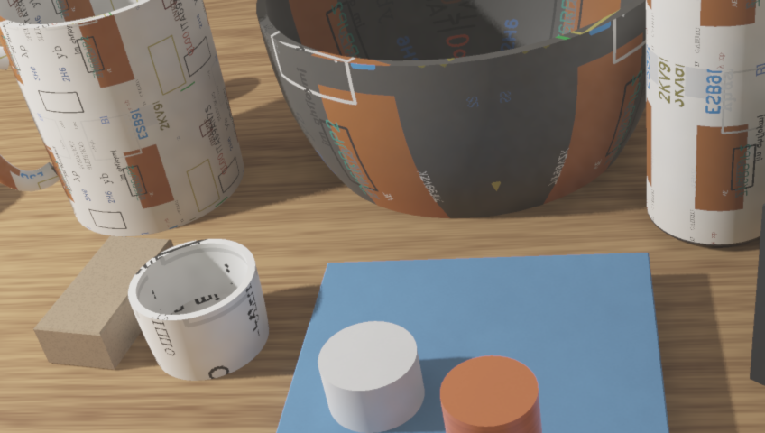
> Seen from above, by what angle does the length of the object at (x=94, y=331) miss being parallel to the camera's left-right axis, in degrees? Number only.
73
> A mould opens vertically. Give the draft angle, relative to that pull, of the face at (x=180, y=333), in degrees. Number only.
1
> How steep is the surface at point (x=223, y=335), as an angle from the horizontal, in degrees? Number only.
88
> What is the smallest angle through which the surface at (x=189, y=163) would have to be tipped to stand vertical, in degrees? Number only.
2
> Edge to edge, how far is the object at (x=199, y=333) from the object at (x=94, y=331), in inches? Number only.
0.3
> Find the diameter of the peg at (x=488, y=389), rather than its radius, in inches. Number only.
1.1
